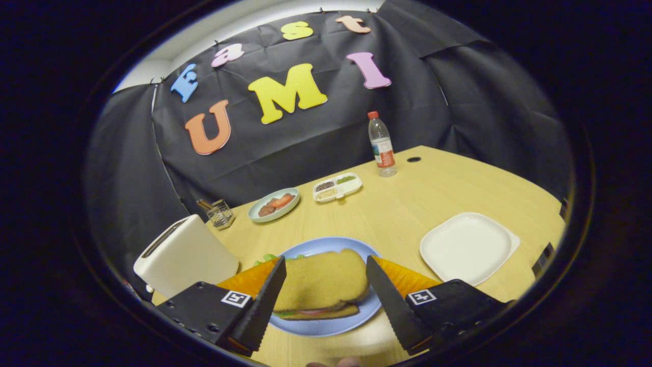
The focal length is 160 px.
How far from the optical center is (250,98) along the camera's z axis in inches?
26.31

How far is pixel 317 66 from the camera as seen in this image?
63.5cm

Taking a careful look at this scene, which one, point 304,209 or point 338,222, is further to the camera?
point 304,209

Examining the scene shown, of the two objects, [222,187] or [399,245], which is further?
[222,187]

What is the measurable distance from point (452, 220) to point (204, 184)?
3.655 ft

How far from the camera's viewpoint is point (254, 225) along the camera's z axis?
1.606 feet

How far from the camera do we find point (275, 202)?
57.1 centimetres

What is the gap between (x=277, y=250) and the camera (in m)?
0.324

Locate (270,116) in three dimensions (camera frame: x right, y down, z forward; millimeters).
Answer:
(-308, -410, 724)

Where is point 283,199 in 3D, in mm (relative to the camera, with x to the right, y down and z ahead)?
(-170, 51, 575)

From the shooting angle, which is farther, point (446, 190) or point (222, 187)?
point (222, 187)

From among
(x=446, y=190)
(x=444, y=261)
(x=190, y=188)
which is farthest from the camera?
(x=190, y=188)

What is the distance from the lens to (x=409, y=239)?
0.242 metres

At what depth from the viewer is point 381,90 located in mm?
705

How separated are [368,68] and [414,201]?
833 mm

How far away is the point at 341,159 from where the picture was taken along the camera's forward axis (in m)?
0.839

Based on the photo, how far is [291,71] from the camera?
0.635 meters

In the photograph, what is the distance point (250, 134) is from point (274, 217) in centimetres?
54.8

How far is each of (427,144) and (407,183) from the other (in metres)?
0.574

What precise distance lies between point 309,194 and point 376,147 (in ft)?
1.021

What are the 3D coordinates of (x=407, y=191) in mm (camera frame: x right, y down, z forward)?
(204, 13, 404)

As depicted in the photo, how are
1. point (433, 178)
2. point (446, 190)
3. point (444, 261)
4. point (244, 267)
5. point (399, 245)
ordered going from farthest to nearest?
point (433, 178)
point (446, 190)
point (244, 267)
point (399, 245)
point (444, 261)

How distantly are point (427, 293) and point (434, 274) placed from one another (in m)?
0.142
